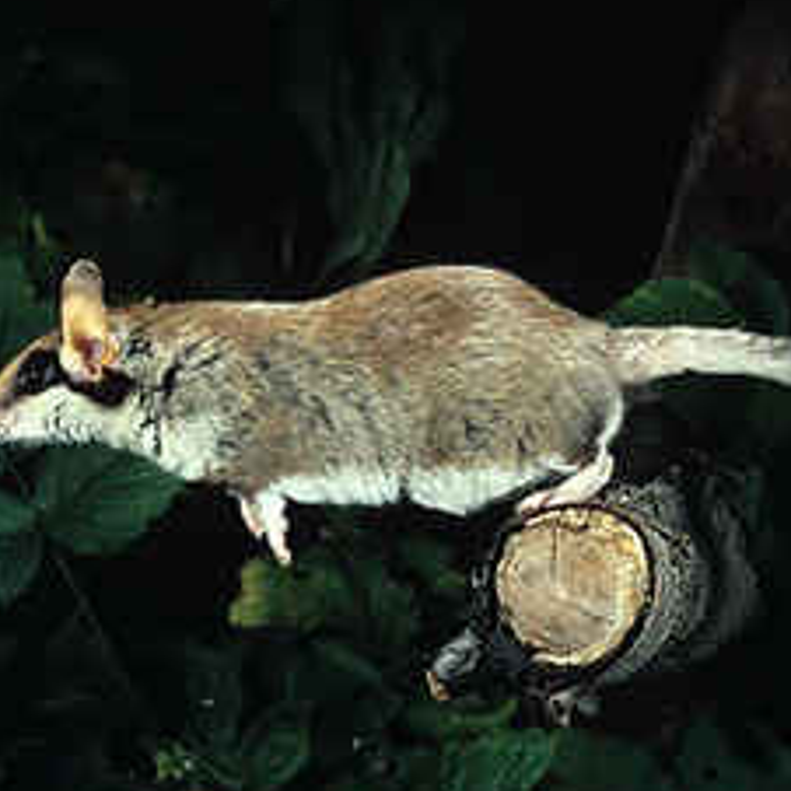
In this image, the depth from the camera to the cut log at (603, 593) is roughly 21.4 in.
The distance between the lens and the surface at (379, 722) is 23.7 in.
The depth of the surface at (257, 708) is 24.1 in.
